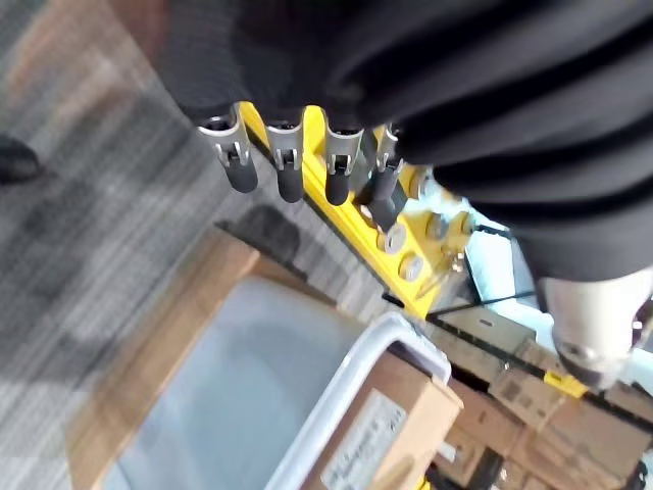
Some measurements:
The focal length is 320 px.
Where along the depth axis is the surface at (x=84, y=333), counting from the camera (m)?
0.553 m.
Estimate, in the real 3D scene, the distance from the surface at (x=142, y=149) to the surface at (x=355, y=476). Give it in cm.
54.6 cm.
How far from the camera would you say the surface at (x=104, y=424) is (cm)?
52.0 cm.
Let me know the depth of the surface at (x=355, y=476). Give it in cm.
32.2 cm.
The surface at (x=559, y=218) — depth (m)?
0.107 m.
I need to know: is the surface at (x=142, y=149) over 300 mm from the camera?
Yes.
